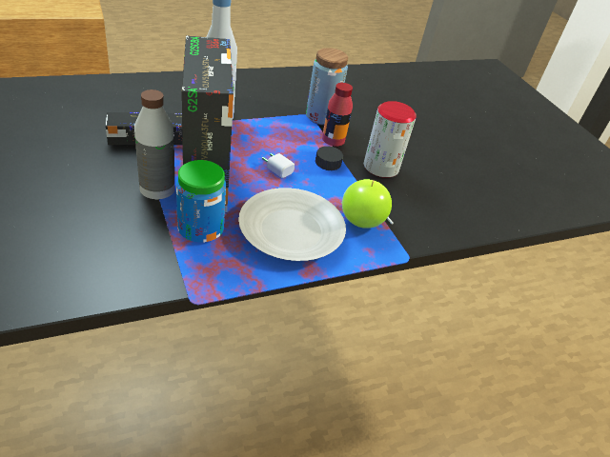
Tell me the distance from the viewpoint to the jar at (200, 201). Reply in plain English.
Estimated at 72.7 cm.

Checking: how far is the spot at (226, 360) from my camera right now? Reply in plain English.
About 163.3 cm from the camera.

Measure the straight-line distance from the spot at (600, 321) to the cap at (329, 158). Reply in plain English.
Best guess: 152.1 cm.

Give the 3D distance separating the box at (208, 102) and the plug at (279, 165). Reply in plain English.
Looks like 23.0 cm.

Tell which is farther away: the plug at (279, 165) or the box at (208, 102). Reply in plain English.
My answer is the plug.

